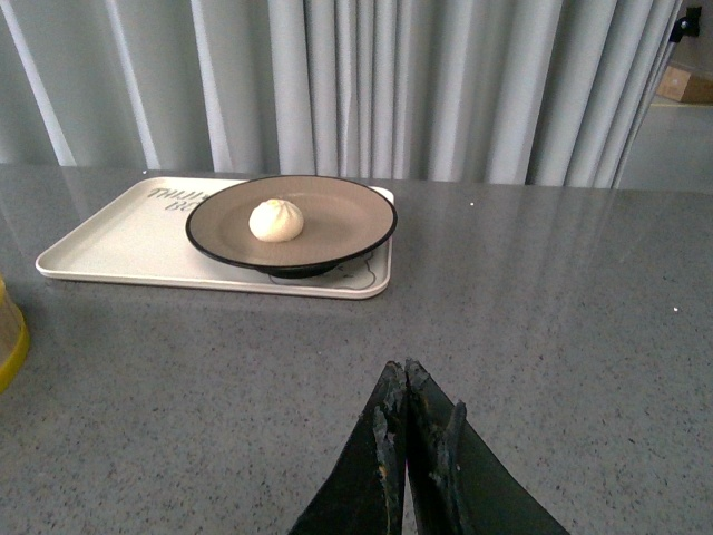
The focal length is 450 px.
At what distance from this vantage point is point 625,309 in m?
0.428

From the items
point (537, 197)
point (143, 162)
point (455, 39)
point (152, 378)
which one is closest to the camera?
point (152, 378)

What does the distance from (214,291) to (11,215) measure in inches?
14.94

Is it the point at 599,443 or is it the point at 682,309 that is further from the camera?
the point at 682,309

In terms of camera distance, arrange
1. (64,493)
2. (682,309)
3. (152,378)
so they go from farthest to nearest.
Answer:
1. (682,309)
2. (152,378)
3. (64,493)

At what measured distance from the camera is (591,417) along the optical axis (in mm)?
318

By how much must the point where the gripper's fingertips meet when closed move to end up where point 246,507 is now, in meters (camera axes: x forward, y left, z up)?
(0.159, 0.073, -0.116)

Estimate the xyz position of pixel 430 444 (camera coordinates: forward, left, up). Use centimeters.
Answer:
(7.2, -1.2, -2.8)

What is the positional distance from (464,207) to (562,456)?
0.403 meters

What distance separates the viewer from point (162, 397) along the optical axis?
330 millimetres

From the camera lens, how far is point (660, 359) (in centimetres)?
37.0

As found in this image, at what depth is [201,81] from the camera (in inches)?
26.96

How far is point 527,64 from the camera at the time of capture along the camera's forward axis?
24.08 inches

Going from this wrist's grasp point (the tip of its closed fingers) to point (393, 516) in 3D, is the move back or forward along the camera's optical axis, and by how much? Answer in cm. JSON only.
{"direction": "back", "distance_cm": 4.0}

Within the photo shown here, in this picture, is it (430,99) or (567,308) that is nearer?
(567,308)

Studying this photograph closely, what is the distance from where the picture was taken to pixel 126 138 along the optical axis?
775mm

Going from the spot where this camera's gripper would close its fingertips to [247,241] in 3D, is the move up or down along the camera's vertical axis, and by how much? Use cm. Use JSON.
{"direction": "up", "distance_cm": 5.6}

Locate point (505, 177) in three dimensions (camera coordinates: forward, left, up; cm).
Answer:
(71.1, -23.8, 15.3)

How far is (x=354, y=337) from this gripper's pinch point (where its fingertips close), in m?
0.292

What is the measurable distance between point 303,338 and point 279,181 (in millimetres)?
263

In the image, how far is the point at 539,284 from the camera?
46.4 centimetres

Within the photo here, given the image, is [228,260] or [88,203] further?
[88,203]

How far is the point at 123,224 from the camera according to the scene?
57.1 centimetres

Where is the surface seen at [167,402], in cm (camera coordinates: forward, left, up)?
(32.6, 14.0, -9.6)

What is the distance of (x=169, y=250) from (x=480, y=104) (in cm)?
49.1

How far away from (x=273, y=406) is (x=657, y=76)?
2.190ft

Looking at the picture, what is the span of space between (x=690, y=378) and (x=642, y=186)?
0.494 metres
